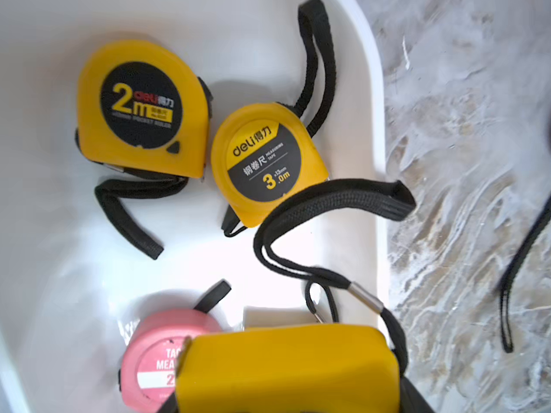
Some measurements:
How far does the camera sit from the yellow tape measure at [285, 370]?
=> Around 6.9 centimeters
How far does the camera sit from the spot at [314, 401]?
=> Around 6.8 centimeters
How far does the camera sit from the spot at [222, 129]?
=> Around 14.9 centimeters
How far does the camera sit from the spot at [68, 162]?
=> Around 16.8 centimeters
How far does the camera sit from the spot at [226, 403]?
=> Around 6.8 centimeters
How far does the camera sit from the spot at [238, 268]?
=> Around 18.8 centimeters
